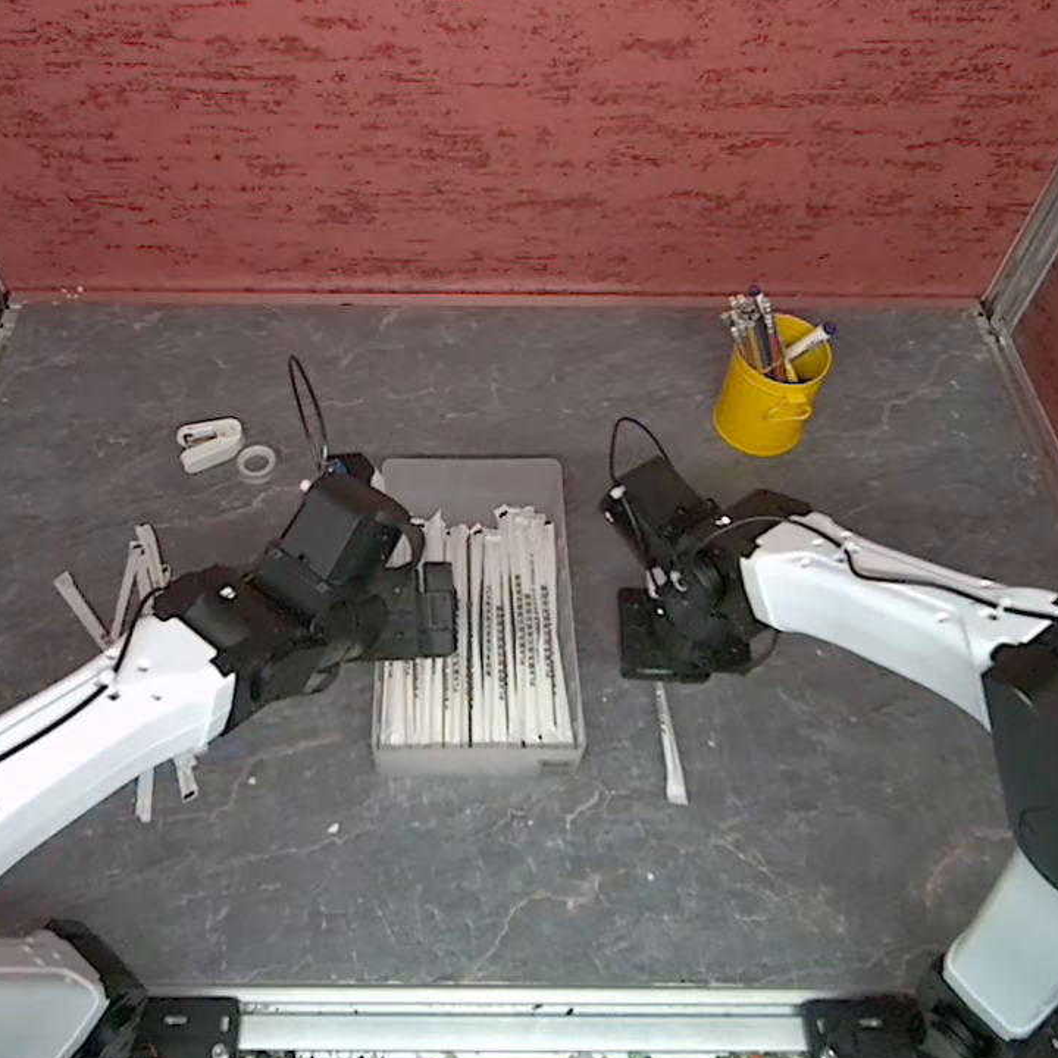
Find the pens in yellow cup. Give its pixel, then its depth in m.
(747, 318), 0.977 m
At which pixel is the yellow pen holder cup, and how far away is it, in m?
(757, 413), 1.051 m
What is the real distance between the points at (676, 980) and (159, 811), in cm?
42.3
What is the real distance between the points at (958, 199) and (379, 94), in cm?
64.4
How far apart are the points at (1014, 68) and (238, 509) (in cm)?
87.3
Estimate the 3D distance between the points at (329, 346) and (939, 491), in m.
0.661
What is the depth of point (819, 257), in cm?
123.2
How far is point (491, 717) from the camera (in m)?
0.911
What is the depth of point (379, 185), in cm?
114.5
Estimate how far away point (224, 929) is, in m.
0.813
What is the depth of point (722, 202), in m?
1.165
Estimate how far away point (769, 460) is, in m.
1.098
